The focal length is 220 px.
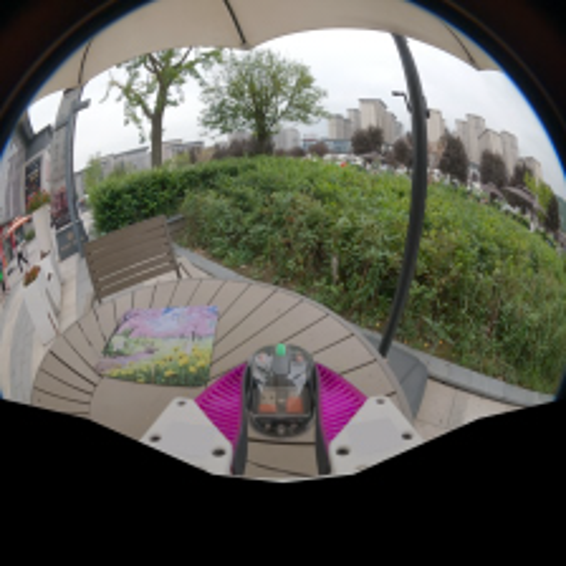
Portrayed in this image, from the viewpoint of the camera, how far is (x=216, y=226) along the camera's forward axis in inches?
95.18

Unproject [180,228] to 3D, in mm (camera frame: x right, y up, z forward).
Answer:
(-1620, 844, 3162)

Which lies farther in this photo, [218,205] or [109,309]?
[218,205]

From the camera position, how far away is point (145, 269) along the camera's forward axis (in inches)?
37.76

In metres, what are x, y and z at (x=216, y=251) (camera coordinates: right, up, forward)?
(-0.771, 0.353, 2.447)

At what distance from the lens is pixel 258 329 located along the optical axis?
0.431 meters

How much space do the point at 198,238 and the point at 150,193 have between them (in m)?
1.308

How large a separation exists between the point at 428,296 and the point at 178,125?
6.070 metres

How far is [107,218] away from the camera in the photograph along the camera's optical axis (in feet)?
7.902

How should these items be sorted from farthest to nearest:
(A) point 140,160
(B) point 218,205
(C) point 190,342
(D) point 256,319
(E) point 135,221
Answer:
(A) point 140,160
(E) point 135,221
(B) point 218,205
(D) point 256,319
(C) point 190,342

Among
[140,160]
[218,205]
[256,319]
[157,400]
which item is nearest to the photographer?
[157,400]

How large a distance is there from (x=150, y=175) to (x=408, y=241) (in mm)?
3622

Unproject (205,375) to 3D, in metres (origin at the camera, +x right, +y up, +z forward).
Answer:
(-0.128, -0.154, 0.329)

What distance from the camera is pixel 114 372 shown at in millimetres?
304

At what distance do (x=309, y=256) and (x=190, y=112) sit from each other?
17.401 feet

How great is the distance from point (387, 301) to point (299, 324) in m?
1.253

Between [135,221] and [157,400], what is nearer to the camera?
[157,400]

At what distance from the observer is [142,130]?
3603mm

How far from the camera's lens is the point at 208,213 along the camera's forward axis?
8.020 ft

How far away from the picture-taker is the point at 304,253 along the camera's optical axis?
186.9cm

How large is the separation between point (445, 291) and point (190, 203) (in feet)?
9.616

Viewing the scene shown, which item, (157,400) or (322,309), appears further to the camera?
(322,309)

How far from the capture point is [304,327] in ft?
1.423
